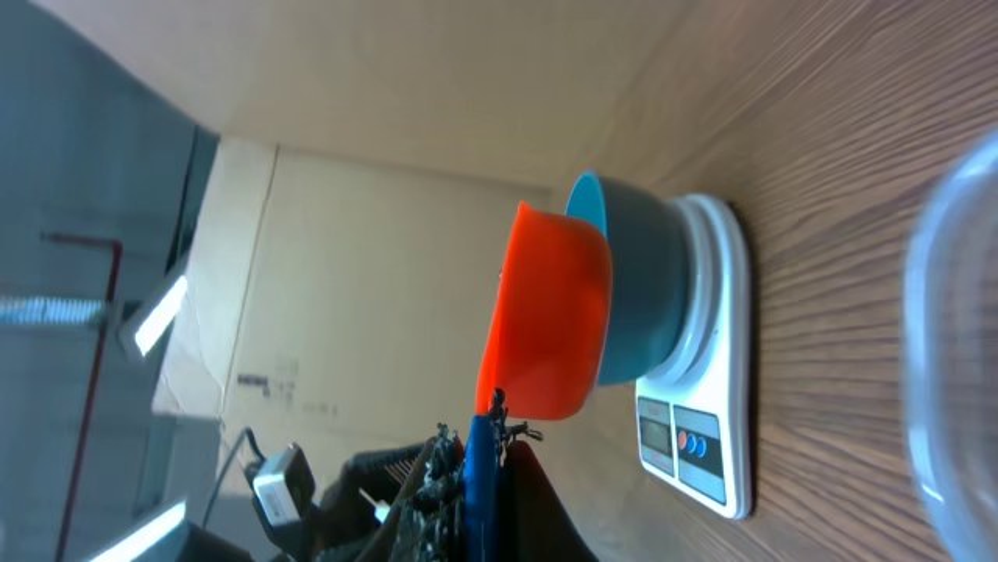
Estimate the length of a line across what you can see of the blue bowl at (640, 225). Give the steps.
Real span ≈ 12.7 cm
Edges: (617, 182), (653, 366)
Span in pixels = √((653 - 617)² + (366 - 182)²) = 187 px
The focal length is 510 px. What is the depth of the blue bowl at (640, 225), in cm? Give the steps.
Depth = focal length × real span / span in pixels = 510 × 12.7 / 187 = 34.6 cm
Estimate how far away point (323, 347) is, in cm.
116.4
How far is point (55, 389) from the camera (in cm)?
312.0
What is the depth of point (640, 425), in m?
0.45
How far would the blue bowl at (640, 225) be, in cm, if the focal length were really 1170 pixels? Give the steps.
Depth = focal length × real span / span in pixels = 1170 × 12.7 / 187 = 79.5 cm
